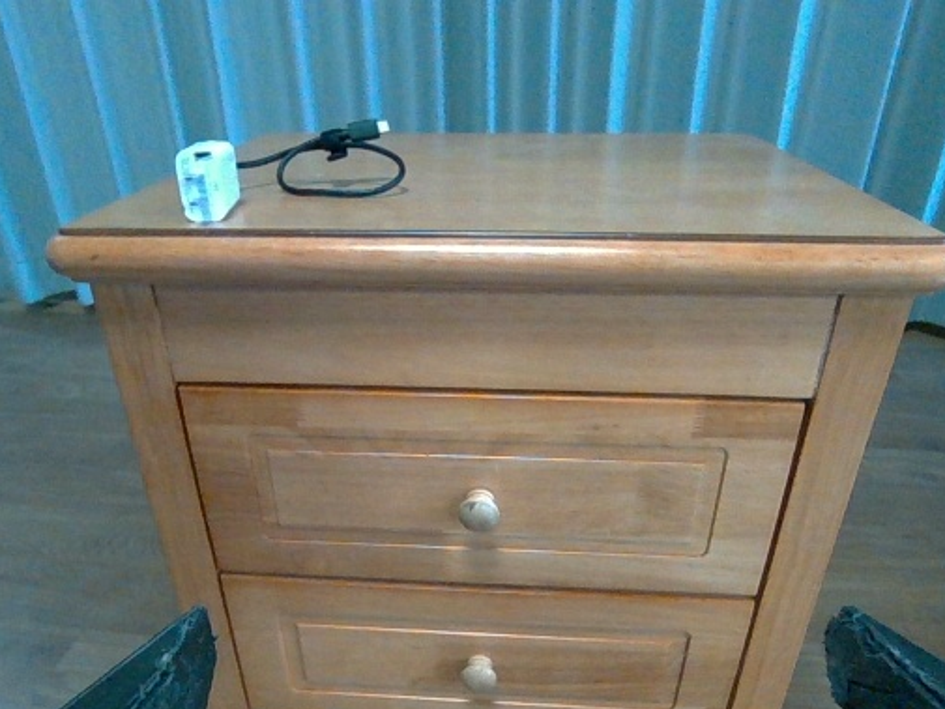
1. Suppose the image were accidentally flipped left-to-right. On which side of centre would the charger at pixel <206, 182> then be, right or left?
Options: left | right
right
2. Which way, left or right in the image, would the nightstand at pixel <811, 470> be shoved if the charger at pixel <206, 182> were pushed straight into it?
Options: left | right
right
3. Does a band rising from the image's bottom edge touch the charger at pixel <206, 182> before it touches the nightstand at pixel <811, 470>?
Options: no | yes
no
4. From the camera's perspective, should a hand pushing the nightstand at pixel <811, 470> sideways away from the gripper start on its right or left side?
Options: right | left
left
